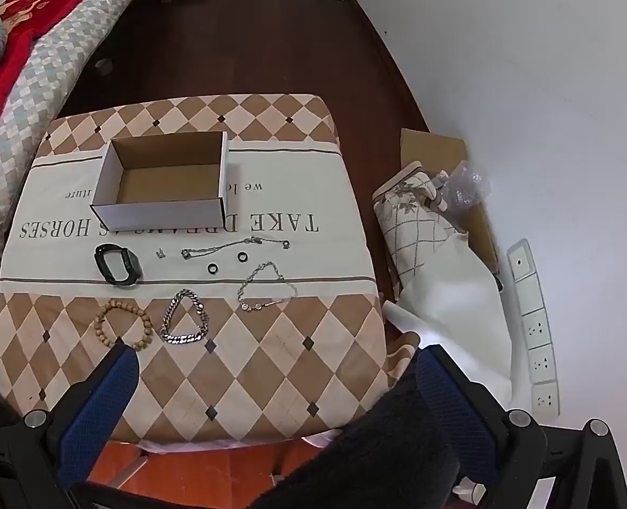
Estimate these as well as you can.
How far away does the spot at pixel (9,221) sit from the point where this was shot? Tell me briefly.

Roughly 444 mm from the viewpoint.

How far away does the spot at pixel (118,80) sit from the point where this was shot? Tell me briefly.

Roughly 1158 mm from the viewpoint.

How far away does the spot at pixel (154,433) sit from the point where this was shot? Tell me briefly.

Roughly 320 mm from the viewpoint.

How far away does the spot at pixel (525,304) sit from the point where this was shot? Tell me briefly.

Roughly 717 mm from the viewpoint.

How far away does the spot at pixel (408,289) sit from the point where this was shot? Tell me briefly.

Roughly 765 mm from the viewpoint.

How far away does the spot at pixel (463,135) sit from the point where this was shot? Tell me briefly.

Roughly 954 mm from the viewpoint.

